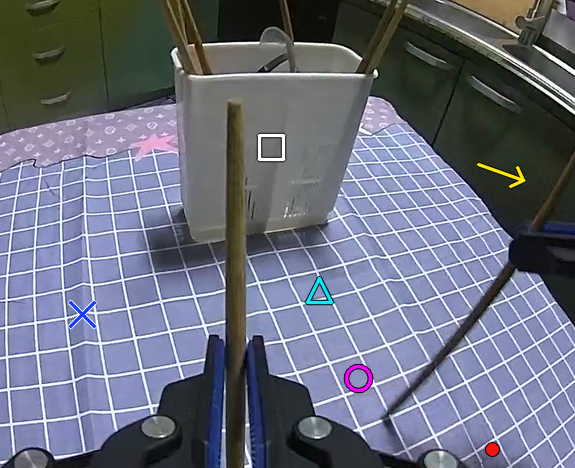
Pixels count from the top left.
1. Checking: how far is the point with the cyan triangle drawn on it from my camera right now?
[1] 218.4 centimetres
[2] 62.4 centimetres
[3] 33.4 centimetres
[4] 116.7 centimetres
3
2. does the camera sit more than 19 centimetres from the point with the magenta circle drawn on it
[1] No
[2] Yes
2
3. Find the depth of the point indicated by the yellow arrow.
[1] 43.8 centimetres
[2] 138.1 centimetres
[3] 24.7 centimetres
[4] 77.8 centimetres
4
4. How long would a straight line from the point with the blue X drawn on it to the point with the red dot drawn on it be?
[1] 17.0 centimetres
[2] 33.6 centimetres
2
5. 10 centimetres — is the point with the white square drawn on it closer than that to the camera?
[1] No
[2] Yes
1
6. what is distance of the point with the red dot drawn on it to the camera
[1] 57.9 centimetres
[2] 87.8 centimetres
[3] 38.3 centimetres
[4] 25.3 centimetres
4
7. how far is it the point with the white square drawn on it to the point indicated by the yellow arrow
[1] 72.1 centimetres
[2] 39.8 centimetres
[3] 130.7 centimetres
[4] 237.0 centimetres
1
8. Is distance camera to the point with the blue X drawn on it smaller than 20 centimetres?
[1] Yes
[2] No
2
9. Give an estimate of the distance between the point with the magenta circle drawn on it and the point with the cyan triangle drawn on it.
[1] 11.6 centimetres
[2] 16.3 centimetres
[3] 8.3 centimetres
3
